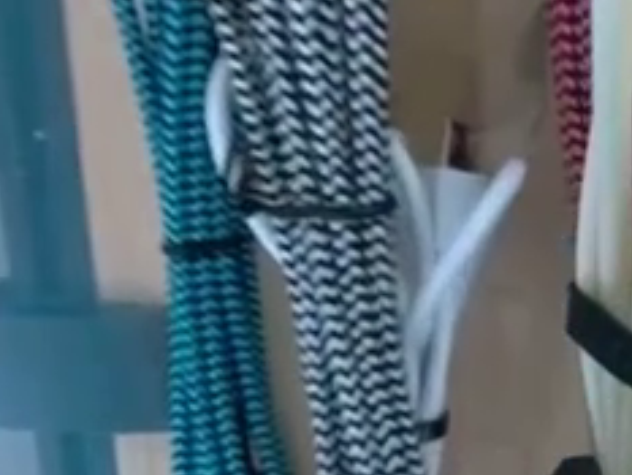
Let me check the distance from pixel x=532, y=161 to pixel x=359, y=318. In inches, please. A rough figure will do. The distance is about 2 in.
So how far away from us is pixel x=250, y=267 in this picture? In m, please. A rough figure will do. I'd say 0.16 m.
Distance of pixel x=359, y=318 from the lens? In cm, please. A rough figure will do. Looks like 13 cm.
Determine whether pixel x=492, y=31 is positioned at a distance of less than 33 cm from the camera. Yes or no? Yes
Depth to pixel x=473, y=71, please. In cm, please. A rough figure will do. Depth: 15 cm.
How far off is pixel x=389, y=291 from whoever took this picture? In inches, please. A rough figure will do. Around 5 in.
